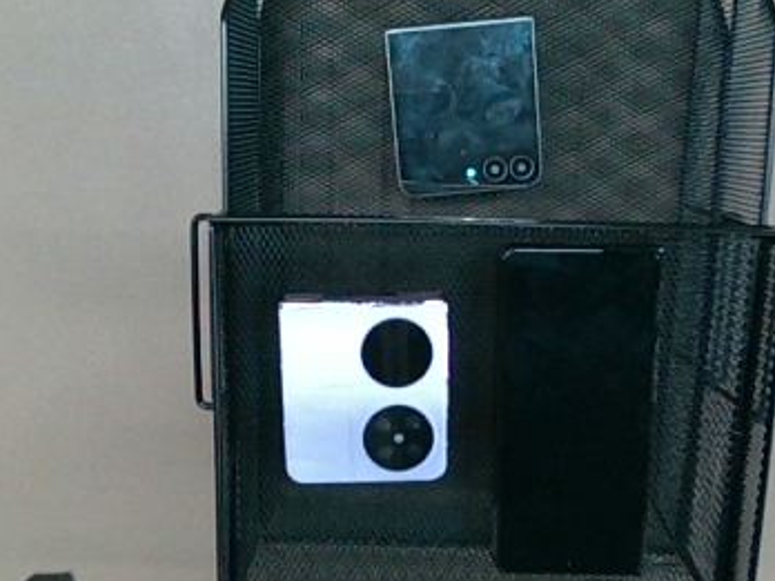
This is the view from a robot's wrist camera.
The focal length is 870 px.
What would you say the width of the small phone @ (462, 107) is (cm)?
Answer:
7.3 centimetres.
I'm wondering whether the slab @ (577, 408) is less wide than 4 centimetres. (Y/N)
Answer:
N.
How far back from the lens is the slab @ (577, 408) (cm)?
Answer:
40.0 centimetres.
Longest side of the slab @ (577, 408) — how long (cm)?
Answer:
15.7 centimetres.
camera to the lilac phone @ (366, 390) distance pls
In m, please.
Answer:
0.385 metres.
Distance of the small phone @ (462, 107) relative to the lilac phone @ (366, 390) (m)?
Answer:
0.146 metres.
